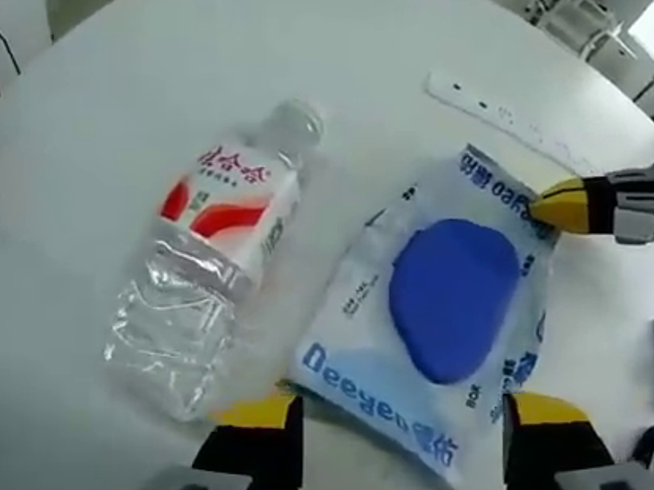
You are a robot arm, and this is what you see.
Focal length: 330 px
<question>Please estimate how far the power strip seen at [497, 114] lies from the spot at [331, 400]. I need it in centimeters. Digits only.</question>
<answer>31.5</answer>
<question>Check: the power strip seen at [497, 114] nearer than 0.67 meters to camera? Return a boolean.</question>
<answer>True</answer>
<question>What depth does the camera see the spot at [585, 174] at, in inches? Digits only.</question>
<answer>11.5</answer>
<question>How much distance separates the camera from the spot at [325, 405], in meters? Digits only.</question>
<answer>0.148</answer>
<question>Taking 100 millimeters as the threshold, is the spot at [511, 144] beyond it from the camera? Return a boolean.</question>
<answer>True</answer>
